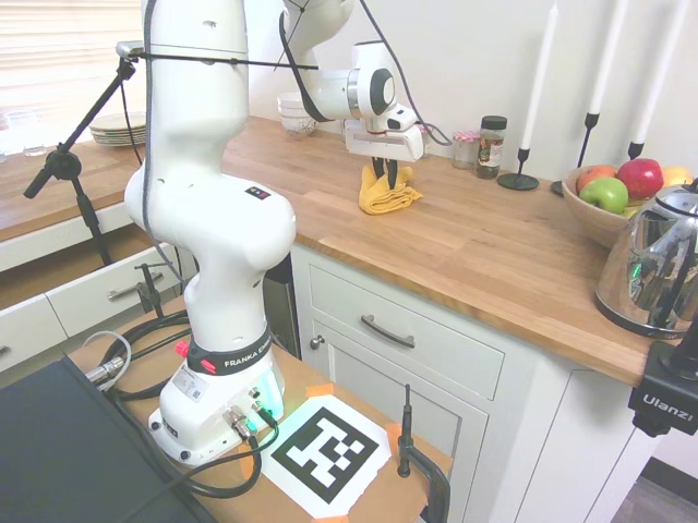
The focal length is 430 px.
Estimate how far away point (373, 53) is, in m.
0.84
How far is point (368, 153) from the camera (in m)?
1.03
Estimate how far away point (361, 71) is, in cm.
81.6
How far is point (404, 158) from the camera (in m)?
0.97
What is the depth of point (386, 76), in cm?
81.9
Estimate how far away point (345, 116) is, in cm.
85.7
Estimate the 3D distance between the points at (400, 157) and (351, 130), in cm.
14.1
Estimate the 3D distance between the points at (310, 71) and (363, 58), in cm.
11.9
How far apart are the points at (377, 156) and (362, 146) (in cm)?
4.6
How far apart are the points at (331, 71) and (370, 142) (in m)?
0.20
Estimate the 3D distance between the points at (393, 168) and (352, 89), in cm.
25.4
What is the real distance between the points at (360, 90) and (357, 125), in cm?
19.3
